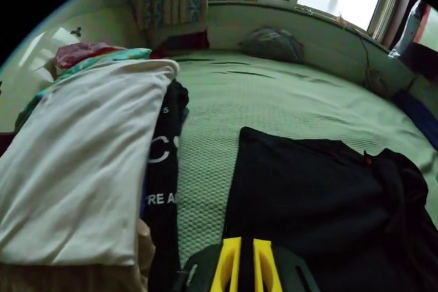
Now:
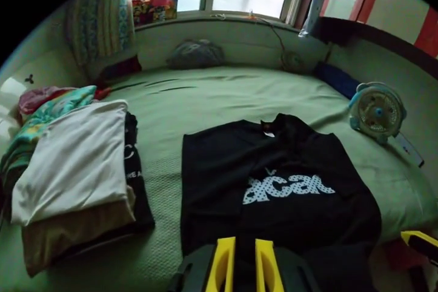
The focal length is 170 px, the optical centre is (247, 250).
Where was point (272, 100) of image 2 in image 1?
[364, 122]
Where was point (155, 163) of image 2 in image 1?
[203, 176]
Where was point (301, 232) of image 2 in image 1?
out of view
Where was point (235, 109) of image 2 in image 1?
[325, 121]
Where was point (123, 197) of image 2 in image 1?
[128, 261]
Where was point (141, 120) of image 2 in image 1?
[196, 100]
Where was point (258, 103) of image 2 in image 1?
[351, 121]
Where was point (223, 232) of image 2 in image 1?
out of view
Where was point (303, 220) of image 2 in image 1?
out of view
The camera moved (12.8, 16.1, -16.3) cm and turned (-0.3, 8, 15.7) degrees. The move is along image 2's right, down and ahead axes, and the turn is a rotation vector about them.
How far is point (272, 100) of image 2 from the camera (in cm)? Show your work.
Same point in image 1: (364, 122)
Lens distortion: too large to triangulate
Depth ~ 70.6 cm
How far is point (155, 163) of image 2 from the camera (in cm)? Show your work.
Same point in image 1: (203, 176)
Lens distortion: too large to triangulate
Depth ~ 44.3 cm
